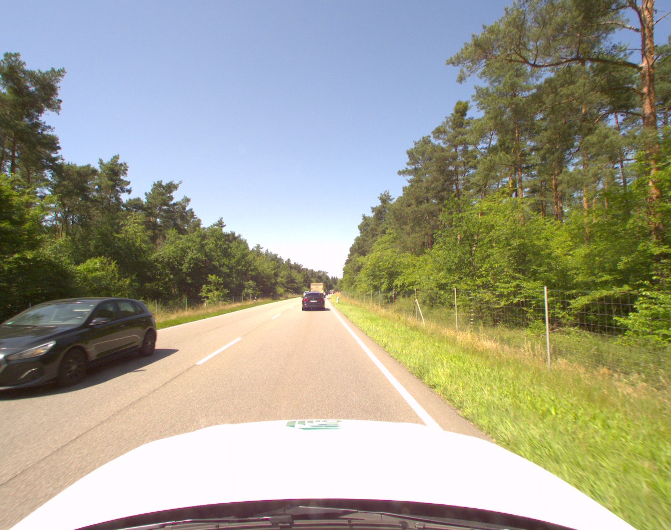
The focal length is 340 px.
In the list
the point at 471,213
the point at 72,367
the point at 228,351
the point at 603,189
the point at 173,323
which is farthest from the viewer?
the point at 471,213

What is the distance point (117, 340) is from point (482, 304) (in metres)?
18.6

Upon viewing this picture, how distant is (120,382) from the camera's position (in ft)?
18.3

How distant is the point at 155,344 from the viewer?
8330mm

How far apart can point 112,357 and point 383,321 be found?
449 inches

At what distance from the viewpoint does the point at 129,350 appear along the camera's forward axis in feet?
23.5

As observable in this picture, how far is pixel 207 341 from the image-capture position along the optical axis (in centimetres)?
1031

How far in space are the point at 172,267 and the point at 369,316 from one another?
2975cm

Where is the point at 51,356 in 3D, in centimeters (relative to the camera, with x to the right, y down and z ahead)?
(-525, 166, 583)

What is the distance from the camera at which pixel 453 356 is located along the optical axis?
297 inches

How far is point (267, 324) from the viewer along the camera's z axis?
15705mm

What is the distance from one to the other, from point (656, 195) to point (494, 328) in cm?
790

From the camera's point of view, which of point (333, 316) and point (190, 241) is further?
point (190, 241)

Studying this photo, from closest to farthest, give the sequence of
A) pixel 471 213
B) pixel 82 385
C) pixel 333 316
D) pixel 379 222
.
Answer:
pixel 82 385 < pixel 471 213 < pixel 333 316 < pixel 379 222

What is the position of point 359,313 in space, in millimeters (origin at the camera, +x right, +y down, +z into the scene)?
(1412, 3029, 21435)

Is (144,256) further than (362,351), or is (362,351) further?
(144,256)

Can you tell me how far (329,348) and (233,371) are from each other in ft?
10.4

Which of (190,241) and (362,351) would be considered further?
(190,241)

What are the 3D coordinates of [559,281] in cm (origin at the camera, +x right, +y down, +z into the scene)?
(974, 78, 1591)

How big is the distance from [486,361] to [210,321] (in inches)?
576

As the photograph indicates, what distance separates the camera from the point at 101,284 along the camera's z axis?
2103 cm

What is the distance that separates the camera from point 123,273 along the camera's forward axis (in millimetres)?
31843

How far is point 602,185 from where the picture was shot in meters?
11.4
